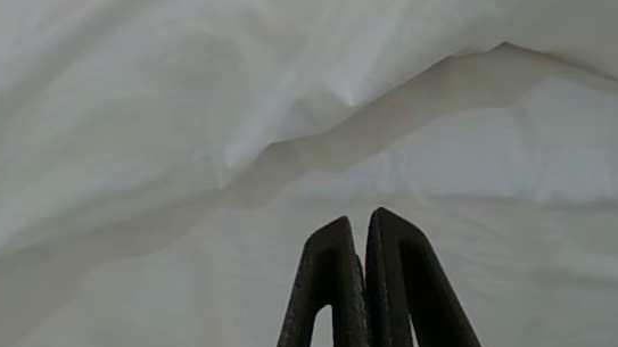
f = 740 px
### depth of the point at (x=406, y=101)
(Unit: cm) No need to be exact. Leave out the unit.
39

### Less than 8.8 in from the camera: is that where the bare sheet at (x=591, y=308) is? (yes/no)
No.

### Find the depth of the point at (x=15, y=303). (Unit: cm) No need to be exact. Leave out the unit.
46

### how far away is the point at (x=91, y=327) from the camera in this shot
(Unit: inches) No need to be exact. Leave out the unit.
18

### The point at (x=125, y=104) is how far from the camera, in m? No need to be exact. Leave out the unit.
0.36

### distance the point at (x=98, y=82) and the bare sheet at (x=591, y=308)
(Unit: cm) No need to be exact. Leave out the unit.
28

